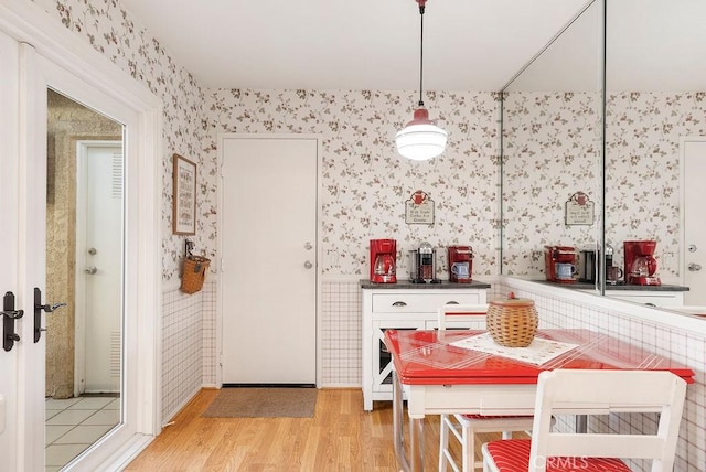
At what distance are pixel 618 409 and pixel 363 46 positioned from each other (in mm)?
2463

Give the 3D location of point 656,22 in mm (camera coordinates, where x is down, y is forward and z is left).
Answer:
(-887, 1742, -1263)

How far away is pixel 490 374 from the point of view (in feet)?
4.48

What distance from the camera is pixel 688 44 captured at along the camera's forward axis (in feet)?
5.20

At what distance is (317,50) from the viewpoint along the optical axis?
2.83m

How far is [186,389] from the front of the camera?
3.16m

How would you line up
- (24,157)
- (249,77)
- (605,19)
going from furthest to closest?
(249,77) > (605,19) > (24,157)

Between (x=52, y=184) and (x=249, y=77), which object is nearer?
(x=52, y=184)

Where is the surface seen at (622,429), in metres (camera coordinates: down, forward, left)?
(0.87, 1.89, -1.22)

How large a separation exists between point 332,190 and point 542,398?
8.69ft

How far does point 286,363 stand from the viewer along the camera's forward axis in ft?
11.5

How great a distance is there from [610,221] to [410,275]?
1646 mm

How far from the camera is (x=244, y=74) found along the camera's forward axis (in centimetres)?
324

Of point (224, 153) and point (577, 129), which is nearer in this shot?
point (577, 129)

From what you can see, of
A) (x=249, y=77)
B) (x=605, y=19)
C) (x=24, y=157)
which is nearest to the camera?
(x=24, y=157)

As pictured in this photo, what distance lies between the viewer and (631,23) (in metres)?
1.93

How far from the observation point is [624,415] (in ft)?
6.13

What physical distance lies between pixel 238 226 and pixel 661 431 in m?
3.03

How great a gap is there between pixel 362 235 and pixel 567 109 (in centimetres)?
175

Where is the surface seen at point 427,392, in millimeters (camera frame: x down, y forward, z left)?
(511, 1373, -244)

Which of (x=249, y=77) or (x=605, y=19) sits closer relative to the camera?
(x=605, y=19)

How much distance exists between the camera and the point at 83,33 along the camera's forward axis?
1949 millimetres

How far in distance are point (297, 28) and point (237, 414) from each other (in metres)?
2.60
